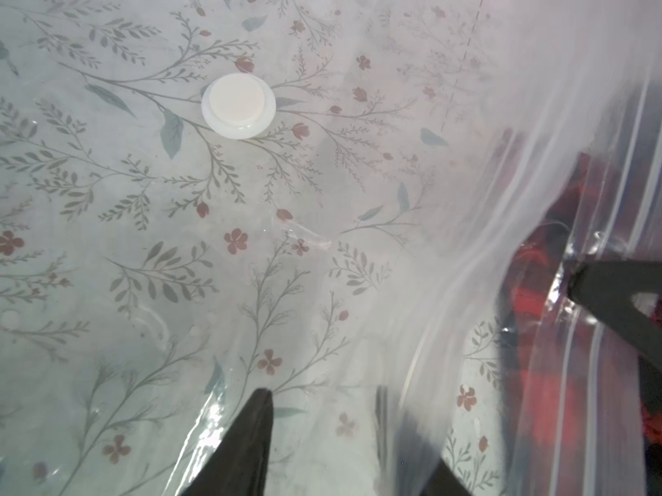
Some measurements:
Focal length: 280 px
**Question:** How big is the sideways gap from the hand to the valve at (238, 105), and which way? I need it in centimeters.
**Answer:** 7.3 centimeters to the left.

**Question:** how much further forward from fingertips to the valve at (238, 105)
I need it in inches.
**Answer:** About 7.1 inches.

